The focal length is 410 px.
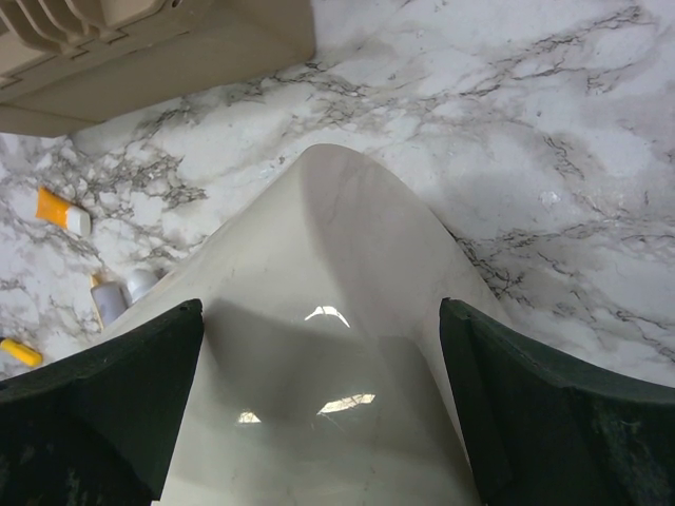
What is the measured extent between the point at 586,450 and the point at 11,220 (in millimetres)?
792

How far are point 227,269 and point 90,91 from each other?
1.137ft

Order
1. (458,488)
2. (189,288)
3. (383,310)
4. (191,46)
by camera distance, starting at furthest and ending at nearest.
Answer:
(191,46) → (189,288) → (383,310) → (458,488)

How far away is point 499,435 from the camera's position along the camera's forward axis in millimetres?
98

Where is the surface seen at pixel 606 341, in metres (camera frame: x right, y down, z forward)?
(0.199, 0.064, 0.305)

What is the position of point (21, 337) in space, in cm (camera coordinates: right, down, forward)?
(-50.6, 13.0, 64.7)

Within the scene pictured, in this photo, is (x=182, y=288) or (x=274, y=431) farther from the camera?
(x=182, y=288)

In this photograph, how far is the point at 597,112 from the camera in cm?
29.5

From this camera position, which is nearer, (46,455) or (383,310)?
(46,455)

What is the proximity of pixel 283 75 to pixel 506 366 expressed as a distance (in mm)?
381

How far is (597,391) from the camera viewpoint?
2.57 inches

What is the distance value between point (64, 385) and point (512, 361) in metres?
0.090

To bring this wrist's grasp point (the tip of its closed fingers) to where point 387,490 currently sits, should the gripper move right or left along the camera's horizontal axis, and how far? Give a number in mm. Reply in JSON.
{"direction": "right", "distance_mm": 19}

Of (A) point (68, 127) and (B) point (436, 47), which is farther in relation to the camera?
(A) point (68, 127)

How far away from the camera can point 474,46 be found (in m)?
0.326

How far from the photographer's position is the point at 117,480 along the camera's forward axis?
9.0 centimetres

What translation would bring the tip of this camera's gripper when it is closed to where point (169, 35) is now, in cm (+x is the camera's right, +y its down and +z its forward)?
(-10.1, -15.7, 10.6)

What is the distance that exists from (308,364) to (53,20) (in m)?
0.252

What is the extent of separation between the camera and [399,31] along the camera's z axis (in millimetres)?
351

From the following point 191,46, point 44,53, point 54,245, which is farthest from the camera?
point 54,245

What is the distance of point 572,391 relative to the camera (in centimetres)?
6.7

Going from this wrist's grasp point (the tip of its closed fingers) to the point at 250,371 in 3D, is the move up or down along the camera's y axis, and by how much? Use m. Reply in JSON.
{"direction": "down", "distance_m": 0.019}

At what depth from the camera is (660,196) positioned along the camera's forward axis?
0.284 m

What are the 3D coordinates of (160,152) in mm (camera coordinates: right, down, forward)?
(-211, -121, 481)

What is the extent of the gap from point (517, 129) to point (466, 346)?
254mm

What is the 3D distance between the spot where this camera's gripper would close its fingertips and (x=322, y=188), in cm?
4.7

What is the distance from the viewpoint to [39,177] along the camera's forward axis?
1.929ft
